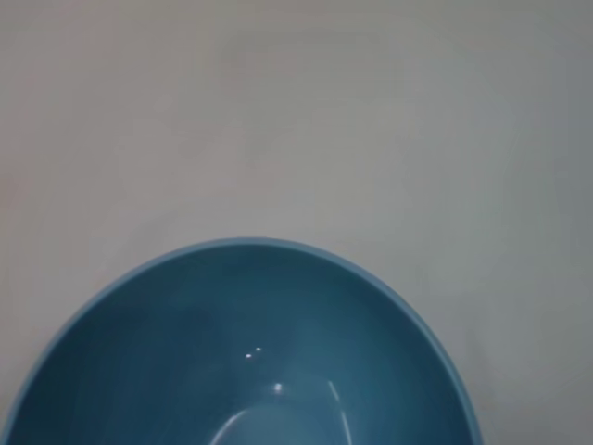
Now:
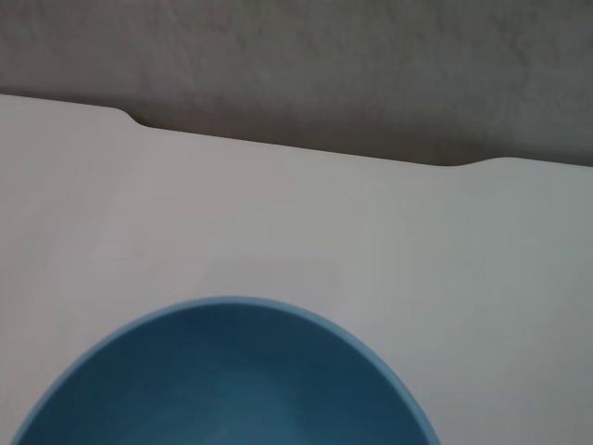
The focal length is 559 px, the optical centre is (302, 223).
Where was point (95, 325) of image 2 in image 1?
[128, 95]
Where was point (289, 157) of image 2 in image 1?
out of view
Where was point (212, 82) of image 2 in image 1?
out of view
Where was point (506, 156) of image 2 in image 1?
out of view
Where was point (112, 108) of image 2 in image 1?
out of view
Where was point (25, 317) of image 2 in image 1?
[42, 82]
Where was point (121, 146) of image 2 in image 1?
out of view
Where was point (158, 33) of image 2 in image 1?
out of view
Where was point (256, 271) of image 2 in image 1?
[324, 31]
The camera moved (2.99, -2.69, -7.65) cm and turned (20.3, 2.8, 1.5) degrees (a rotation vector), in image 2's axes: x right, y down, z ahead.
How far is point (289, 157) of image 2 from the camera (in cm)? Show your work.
Same point in image 1: out of view, so can't triangulate
Estimated depth ≈ 52.4 cm
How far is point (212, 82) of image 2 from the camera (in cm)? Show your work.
Same point in image 1: out of view, so can't triangulate
Estimated depth ≈ 54.6 cm
